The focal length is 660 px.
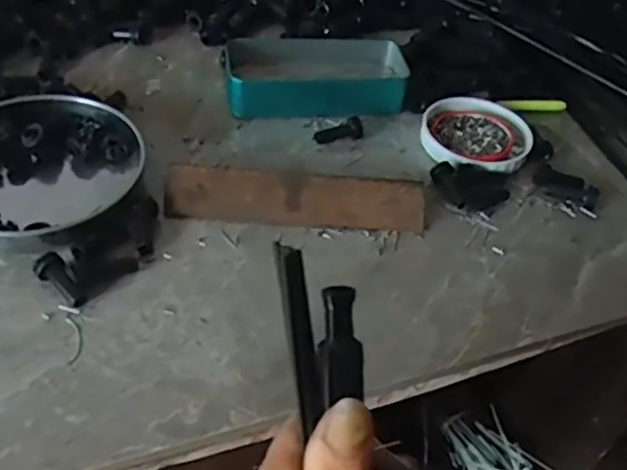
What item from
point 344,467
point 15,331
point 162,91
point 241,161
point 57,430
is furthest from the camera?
point 162,91

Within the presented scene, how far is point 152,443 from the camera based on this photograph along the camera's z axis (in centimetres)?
34.4

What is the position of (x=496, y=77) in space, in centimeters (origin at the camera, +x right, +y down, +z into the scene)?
(16.6, -14.3, 59.8)

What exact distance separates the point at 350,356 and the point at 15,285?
0.836 feet

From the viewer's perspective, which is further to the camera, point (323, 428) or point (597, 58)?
point (597, 58)

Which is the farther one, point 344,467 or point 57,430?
point 57,430

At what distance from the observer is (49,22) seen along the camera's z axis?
0.61 meters

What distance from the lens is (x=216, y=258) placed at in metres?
0.44

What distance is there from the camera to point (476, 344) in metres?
0.41

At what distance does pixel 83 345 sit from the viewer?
0.38 m

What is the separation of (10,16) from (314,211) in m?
0.37

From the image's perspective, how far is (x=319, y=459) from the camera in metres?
0.23

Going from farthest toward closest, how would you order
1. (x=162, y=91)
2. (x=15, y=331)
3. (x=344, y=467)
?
(x=162, y=91), (x=15, y=331), (x=344, y=467)

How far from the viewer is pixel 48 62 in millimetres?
575

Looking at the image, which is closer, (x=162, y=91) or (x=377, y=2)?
(x=162, y=91)

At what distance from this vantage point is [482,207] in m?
0.50

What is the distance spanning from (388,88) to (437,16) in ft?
0.56

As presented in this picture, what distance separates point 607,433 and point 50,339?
0.84 metres

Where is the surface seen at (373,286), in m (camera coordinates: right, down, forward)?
(0.039, 0.034, 0.432)

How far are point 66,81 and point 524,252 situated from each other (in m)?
0.40

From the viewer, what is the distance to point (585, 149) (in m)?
0.56

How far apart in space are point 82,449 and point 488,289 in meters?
0.27

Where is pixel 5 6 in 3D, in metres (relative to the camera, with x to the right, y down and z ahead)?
(-0.291, -0.216, 0.625)
